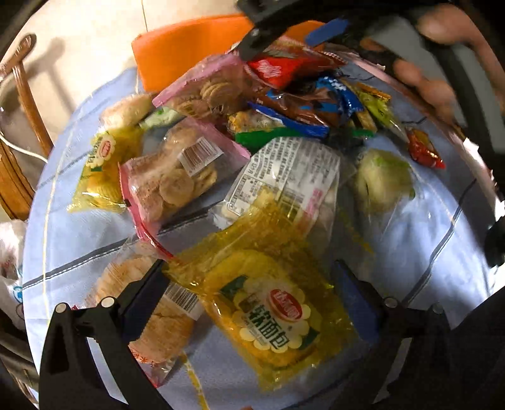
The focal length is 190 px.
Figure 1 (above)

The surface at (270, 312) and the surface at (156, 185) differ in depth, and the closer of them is the surface at (270, 312).
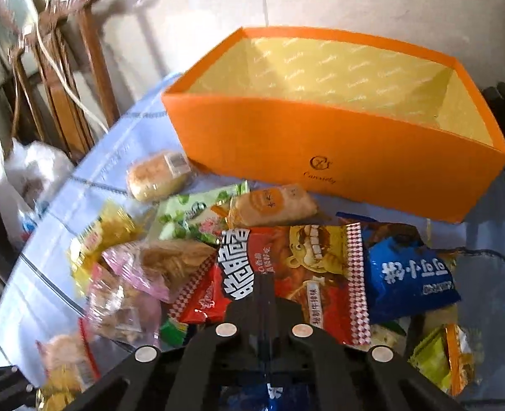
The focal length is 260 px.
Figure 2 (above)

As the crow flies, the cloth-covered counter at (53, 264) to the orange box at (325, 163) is 38 cm.
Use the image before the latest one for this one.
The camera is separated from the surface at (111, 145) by 15 cm.
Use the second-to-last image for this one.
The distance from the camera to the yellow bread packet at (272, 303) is 8 cm.
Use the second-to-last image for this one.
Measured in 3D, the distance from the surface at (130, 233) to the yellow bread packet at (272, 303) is 12 cm.
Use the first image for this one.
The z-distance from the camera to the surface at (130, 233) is 14 cm.
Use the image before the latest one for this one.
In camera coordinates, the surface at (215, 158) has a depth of 15 cm.
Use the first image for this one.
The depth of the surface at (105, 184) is 13 cm.
